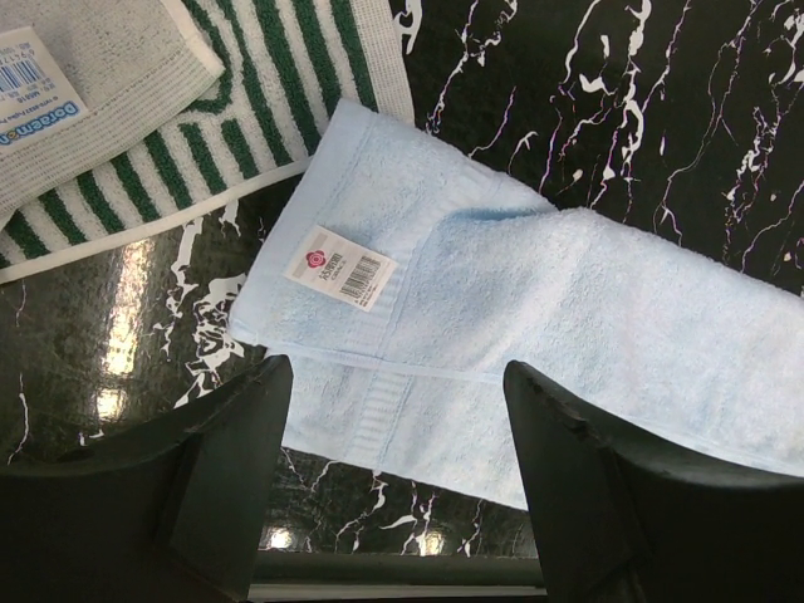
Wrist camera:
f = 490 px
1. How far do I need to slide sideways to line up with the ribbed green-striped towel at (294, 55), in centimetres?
Left: 4.7 centimetres.
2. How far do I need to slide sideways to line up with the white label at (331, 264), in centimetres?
Left: 3.3 centimetres.
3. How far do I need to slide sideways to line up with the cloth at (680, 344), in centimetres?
Right: 18.3 centimetres.
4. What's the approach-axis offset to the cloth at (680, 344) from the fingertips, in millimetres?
Approx. 107 millimetres.
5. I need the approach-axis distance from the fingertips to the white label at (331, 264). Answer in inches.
Approx. 3.2 inches.
